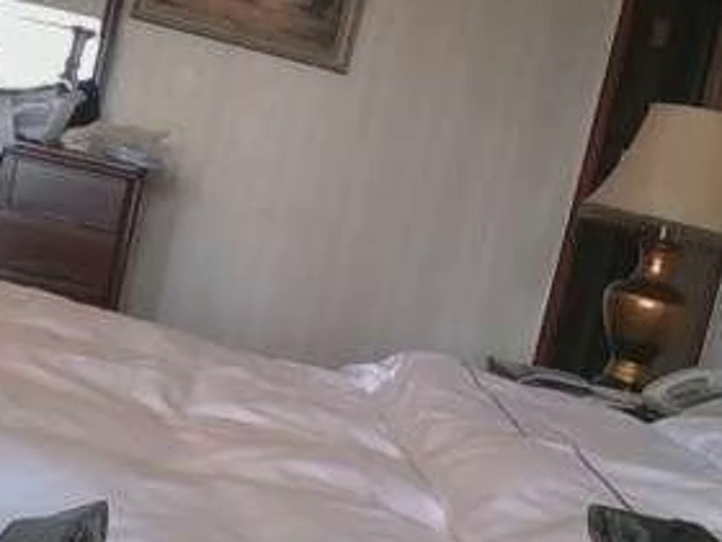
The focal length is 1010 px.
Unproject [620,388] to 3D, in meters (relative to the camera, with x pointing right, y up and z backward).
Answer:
(0.654, -0.299, -2.602)

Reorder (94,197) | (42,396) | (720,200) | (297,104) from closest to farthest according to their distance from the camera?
(42,396), (720,200), (94,197), (297,104)

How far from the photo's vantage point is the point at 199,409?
1247 mm

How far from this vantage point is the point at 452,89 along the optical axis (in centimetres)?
385.9

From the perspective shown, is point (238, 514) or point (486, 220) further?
point (486, 220)

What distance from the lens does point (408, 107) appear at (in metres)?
3.840

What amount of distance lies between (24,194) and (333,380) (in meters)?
1.756

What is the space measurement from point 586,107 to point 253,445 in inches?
124.42

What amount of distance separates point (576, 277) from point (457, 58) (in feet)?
3.084

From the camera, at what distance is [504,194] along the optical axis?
154.58 inches

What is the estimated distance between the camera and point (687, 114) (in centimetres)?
255.1

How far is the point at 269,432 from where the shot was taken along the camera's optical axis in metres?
1.188

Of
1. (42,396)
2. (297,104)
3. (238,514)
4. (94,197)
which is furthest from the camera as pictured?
(297,104)

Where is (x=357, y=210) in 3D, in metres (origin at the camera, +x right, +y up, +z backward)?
(-0.020, 0.229, -3.844)

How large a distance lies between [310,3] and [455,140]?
0.744 m

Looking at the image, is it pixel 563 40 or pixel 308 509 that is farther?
pixel 563 40

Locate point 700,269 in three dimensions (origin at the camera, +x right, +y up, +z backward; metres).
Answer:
(0.904, 0.003, -2.762)

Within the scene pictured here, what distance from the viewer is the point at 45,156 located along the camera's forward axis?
3.162 metres

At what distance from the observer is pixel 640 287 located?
2616 millimetres

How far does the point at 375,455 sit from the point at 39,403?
1.290 ft

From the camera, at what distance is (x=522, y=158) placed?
12.875ft

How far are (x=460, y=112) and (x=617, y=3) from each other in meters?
0.734

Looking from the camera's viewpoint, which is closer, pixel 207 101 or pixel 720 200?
pixel 720 200
